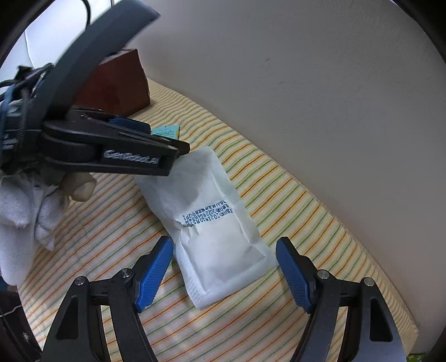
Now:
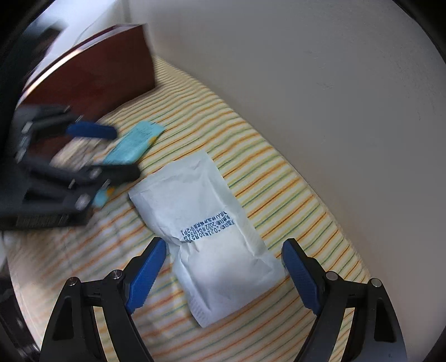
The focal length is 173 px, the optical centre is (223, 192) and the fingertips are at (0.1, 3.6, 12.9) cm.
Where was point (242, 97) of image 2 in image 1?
[222, 106]
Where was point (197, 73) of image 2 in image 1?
[182, 91]
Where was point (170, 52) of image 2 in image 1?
[159, 74]
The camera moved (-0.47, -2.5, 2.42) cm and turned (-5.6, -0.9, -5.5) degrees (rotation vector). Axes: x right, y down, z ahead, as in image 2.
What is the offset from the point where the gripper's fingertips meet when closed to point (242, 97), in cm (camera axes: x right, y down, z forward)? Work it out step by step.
Match in image 1: (222, 106)
Lens distortion: large, but it mostly cancels out here
Without the rotation = (222, 106) rotated by (5.6, 0.9, 5.5) degrees = (234, 84)
Shift in y = 84 − 97 = -13 px
Pixels from centre = 84 − 192 = -108 px
Depth = (focal length × move down − pixels from centre × move ahead) ÷ shift = (173 × (-2.5) − (-108) × 2.42) ÷ (-13) = (-432.5 − (-261.36)) ÷ (-13) = -171.14 ÷ (-13) = 13.2 cm
Right of the camera ≈ 1.7 cm
Down from the camera ≈ -8.2 cm
Offset = (right, down, depth) − fingertips = (1.7, -8.2, 13.2) − (0.1, 3.6, 12.9) = (1.6, -11.8, 0.3) cm
Between the fingers? no
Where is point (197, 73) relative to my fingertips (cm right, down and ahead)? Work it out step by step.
Match in image 1: (182, 91)
Lens distortion: too large to triangulate
Depth ≈ 16.4 cm
Right of the camera ≈ -3.0 cm
Down from the camera ≈ -13.8 cm
Offset = (right, down, depth) − fingertips = (-3.0, -13.8, 16.4) − (0.1, 3.6, 12.9) = (-3.1, -17.4, 3.5) cm
Between the fingers? no
